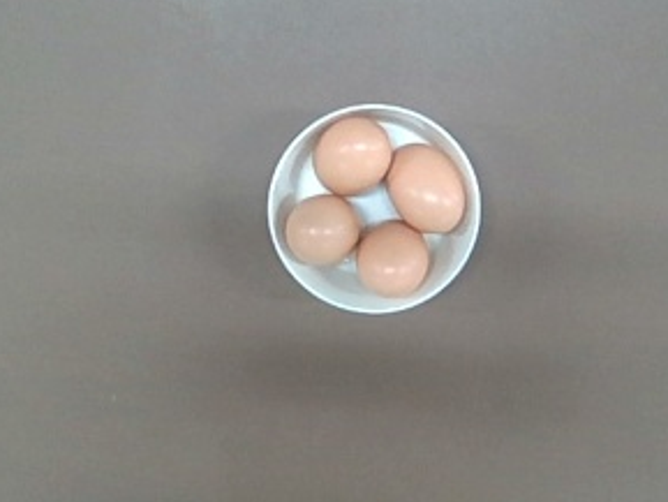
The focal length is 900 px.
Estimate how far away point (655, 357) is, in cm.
56.6
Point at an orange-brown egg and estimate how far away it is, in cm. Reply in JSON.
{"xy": [424, 183], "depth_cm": 50.2}
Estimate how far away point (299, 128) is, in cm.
54.3
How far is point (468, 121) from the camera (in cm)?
53.9
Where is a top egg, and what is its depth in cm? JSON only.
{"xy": [352, 151], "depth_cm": 49.7}
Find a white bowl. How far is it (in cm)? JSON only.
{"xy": [336, 288], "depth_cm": 52.2}
